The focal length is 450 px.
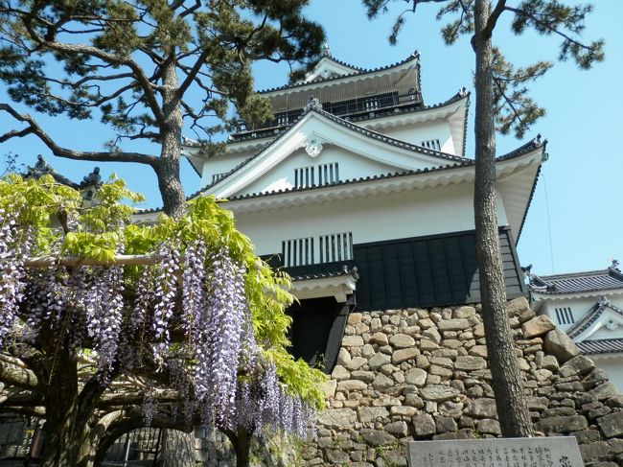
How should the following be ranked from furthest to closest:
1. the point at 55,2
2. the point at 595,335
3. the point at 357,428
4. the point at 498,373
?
the point at 595,335 > the point at 357,428 > the point at 55,2 > the point at 498,373

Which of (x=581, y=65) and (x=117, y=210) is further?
(x=581, y=65)

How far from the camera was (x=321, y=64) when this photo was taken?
16656mm

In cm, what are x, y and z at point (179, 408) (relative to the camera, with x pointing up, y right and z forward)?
(-201, -152, 519)

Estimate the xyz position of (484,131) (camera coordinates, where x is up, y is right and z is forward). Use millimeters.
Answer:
(1444, 2459, 6387)

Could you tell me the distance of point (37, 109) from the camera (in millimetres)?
7293

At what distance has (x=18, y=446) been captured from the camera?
20.1 ft

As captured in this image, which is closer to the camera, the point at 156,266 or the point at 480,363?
the point at 156,266

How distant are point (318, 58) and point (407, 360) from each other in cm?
540

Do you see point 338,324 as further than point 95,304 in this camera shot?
Yes

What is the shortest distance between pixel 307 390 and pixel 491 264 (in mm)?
2768

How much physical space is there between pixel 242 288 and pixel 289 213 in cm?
616

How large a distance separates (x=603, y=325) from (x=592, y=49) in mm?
13146

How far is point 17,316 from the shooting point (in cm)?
322

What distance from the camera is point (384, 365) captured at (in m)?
7.88

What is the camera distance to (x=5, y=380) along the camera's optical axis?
3.48 metres

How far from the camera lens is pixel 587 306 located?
763 inches

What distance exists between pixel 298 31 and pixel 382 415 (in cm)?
629

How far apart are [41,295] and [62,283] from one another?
155mm

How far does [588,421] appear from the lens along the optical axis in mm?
6523

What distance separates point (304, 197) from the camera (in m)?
9.25

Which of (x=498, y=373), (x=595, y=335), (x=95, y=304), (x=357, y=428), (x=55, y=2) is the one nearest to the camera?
(x=95, y=304)

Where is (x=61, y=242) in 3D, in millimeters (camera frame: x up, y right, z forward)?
(-63, -1825, 3283)
